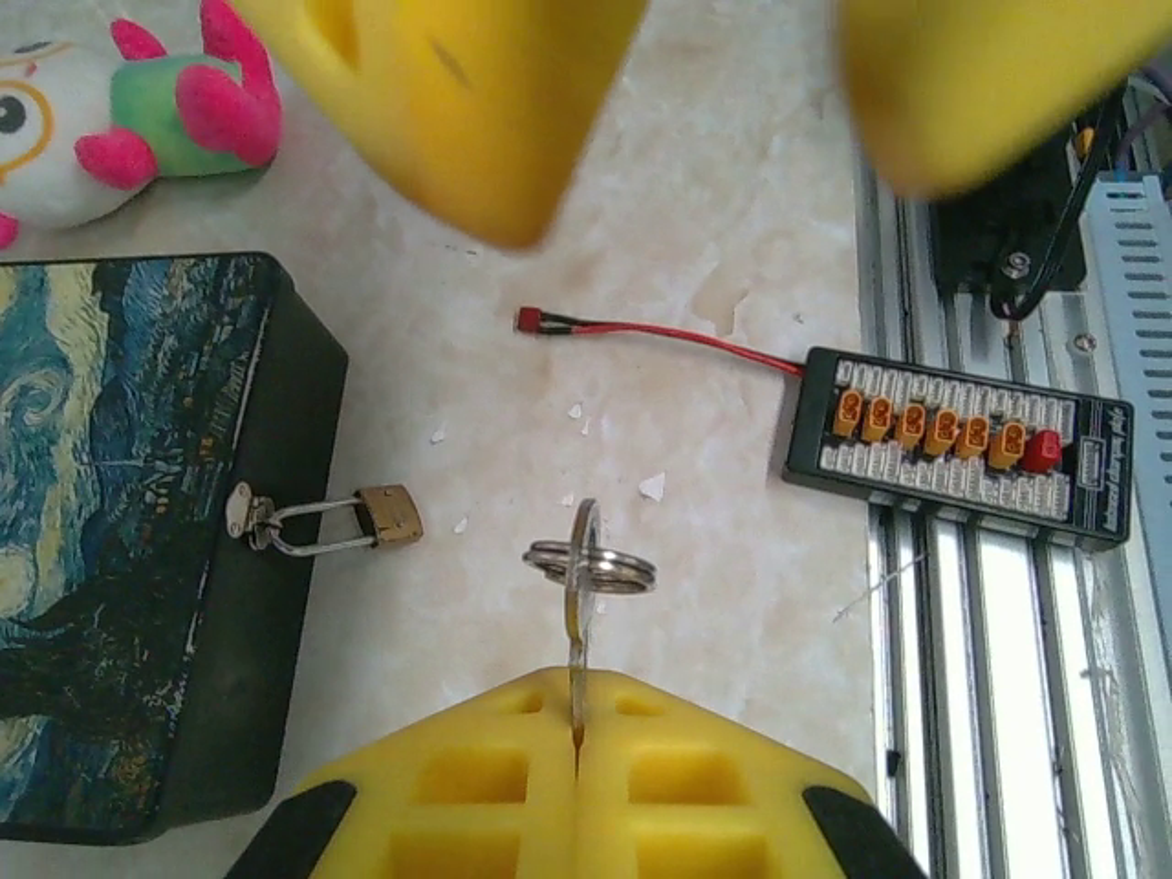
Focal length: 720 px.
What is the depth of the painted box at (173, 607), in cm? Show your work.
Physical size ~ 24.1 cm
Edge pixels: (173, 257), (173, 826)
Apparent size = 826 - 257 = 569 px
Distance = focal length * physical size / apparent size = 720 * 24.1 / 569 = 30.5 cm
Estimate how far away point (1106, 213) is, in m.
0.377
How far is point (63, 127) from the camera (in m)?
0.404
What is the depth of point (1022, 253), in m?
0.353
